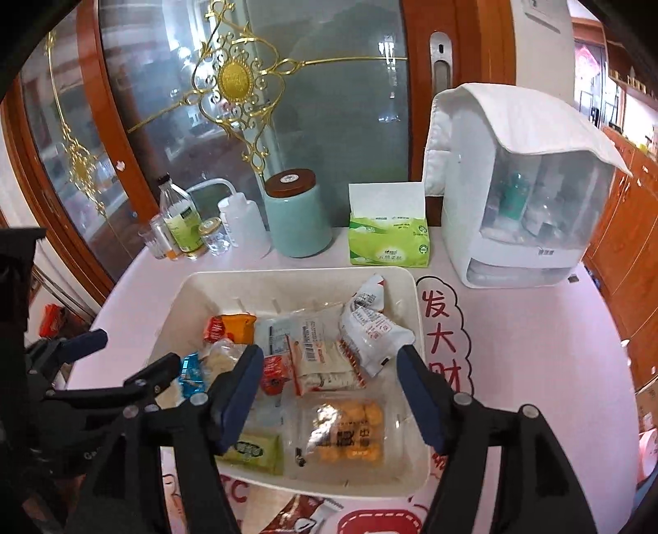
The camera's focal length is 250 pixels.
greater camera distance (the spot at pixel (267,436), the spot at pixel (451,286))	spot at pixel (451,286)
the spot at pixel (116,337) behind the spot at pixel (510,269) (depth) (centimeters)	7.1
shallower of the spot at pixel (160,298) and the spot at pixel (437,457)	spot at pixel (437,457)
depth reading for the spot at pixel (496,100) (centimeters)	15.9
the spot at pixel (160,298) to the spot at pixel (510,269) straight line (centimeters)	63.5
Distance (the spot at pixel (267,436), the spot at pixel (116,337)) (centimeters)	40.6
